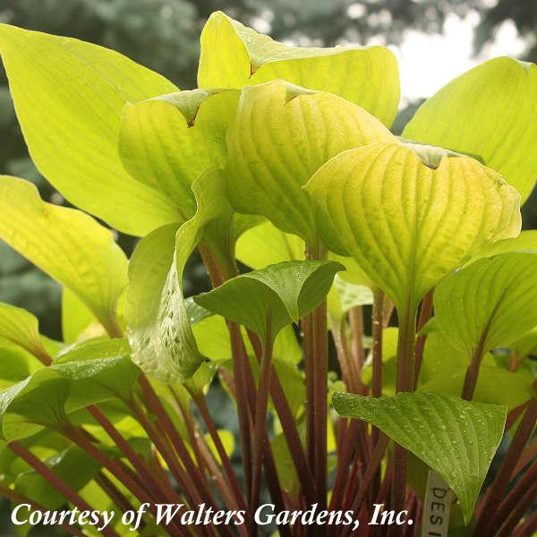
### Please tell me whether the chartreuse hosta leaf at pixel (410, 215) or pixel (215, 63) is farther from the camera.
pixel (215, 63)

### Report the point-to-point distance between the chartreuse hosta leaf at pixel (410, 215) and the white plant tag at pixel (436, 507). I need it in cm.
21.4 cm

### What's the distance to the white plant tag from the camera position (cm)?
74.9 cm

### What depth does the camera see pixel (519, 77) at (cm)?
80.7 cm

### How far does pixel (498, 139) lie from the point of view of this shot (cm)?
82.9 cm

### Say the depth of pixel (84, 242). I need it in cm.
88.7 cm

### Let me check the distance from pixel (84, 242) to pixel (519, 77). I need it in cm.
35.7 cm

